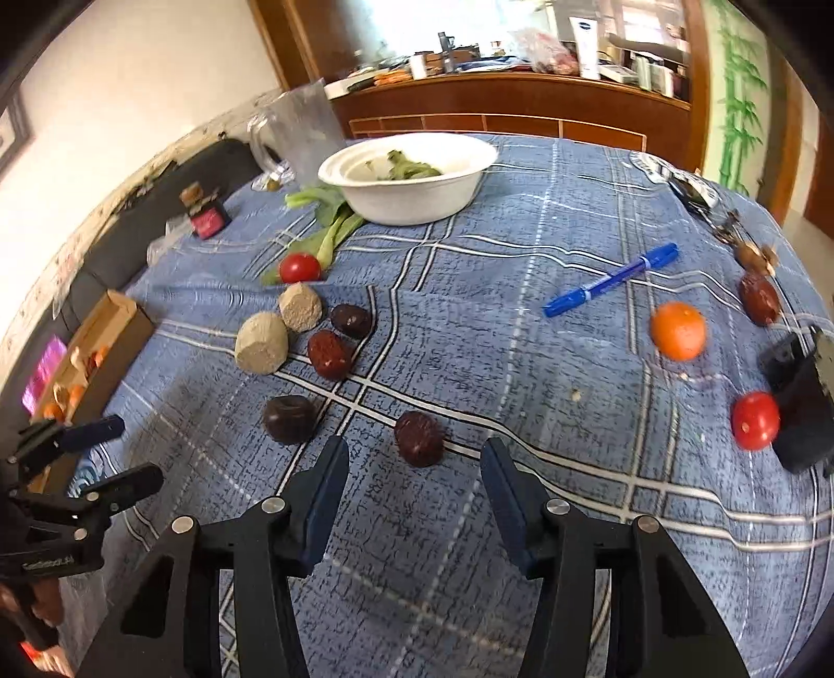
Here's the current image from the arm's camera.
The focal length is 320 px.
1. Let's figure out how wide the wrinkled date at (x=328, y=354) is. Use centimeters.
2.0 cm
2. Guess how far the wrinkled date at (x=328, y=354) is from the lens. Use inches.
6.5 in
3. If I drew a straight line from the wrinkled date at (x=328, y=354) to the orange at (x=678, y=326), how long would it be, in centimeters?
18.6 cm
